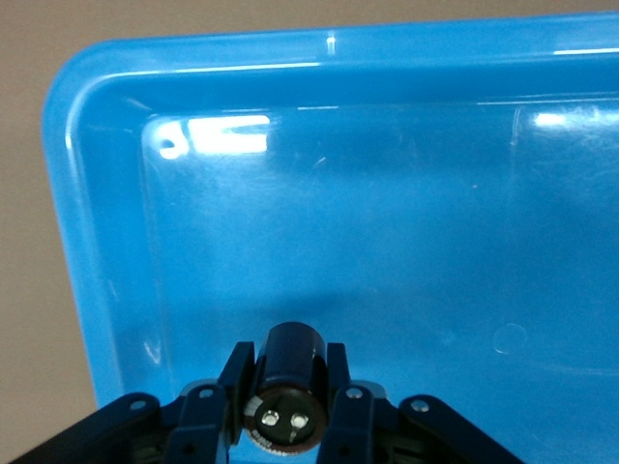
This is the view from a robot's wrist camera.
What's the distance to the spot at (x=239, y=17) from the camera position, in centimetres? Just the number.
15.4

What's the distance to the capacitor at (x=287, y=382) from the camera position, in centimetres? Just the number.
12.6

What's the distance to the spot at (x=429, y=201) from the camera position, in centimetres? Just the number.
16.6

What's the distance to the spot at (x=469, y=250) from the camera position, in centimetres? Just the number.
17.0

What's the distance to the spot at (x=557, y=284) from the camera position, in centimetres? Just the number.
17.1

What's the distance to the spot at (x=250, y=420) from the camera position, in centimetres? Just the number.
12.7

